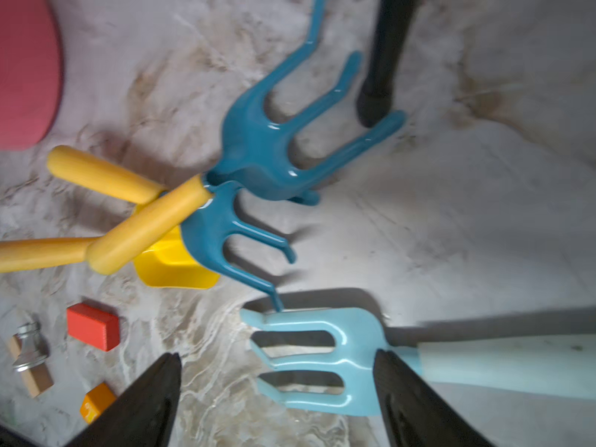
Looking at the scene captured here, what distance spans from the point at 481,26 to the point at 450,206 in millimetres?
80

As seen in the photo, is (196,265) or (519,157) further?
(196,265)

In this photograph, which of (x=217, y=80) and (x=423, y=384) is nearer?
(x=423, y=384)

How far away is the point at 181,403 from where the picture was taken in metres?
0.224

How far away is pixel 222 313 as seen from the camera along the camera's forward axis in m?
0.196

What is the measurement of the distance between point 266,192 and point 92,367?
288mm

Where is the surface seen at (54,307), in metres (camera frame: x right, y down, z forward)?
(-0.286, 0.092, 0.271)

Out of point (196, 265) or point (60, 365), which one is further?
point (60, 365)

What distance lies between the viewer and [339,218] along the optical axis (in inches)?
6.22

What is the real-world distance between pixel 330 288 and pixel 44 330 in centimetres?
36.2

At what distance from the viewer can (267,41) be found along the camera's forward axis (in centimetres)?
15.6

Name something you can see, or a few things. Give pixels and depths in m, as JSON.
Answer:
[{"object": "yellow scoop", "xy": [175, 267], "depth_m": 0.199}, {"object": "light-blue fork", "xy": [317, 362], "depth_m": 0.163}]

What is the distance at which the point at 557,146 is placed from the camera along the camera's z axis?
0.124 m

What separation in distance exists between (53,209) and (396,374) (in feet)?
1.121

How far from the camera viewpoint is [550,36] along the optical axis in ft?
0.392

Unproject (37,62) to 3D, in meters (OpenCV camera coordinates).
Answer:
(-0.222, -0.127, 0.195)

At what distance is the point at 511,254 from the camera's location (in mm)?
135

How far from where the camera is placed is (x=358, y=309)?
152 mm
